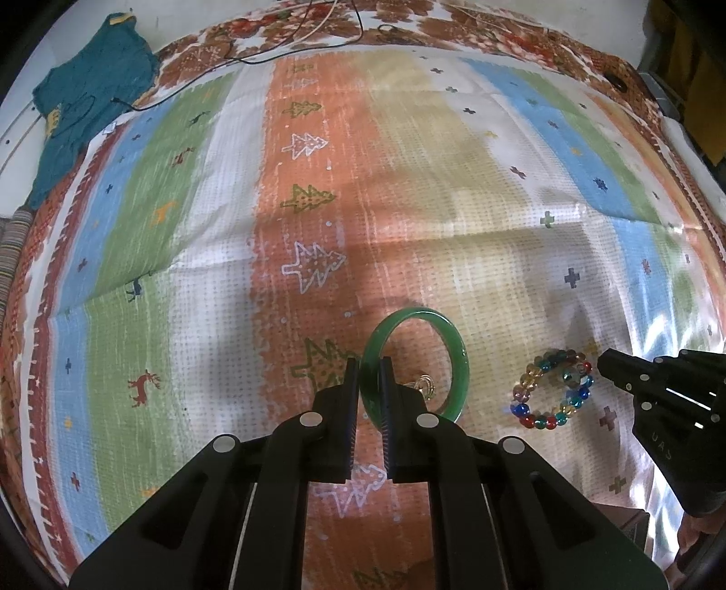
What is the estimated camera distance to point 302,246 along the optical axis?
183 millimetres

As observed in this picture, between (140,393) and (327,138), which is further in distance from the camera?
(327,138)

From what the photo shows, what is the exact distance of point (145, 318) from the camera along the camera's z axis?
6.23 inches

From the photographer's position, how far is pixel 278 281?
0.567 ft

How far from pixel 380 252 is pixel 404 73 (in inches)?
11.82

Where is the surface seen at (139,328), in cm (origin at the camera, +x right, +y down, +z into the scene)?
(-17.0, 2.2, 15.6)

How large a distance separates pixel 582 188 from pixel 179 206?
0.403 meters

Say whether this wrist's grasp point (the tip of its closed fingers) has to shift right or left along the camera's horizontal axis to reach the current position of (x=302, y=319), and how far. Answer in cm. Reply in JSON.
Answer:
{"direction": "left", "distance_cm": 3.9}

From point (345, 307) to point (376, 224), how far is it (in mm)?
64

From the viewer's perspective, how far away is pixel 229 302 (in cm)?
16.5

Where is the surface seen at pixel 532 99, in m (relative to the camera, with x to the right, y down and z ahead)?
(0.254, -0.308, 0.291)

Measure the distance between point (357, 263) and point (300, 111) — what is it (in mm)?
202

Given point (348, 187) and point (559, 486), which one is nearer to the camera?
point (559, 486)

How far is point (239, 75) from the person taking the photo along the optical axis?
0.295 m

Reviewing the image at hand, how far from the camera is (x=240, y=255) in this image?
0.584 ft

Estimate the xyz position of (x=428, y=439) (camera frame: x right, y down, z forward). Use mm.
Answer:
(17, 39, 69)

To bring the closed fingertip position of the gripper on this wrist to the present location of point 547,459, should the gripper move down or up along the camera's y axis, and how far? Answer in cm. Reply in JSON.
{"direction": "down", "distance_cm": 7.1}

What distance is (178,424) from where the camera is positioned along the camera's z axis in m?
0.134

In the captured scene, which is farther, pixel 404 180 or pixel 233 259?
pixel 404 180

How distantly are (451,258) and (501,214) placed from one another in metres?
0.064

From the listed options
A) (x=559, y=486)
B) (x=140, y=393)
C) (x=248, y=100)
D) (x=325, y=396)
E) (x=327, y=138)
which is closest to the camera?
(x=559, y=486)

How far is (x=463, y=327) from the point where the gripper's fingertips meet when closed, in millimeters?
71

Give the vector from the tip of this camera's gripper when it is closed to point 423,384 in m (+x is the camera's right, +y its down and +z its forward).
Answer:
(0.032, 0.014, 0.023)

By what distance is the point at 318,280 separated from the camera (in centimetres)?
17.5

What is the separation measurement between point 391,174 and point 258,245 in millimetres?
119

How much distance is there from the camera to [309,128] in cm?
23.4

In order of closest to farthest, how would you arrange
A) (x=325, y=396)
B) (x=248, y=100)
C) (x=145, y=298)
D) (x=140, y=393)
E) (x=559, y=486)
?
(x=559, y=486), (x=325, y=396), (x=140, y=393), (x=145, y=298), (x=248, y=100)
